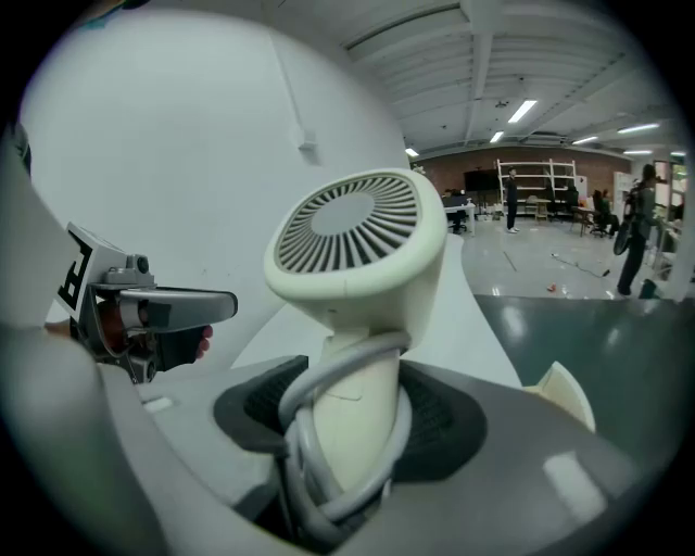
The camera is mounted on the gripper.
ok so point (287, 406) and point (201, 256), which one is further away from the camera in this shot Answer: point (201, 256)
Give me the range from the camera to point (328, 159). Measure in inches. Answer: 28
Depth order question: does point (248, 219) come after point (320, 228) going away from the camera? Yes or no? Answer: Yes.
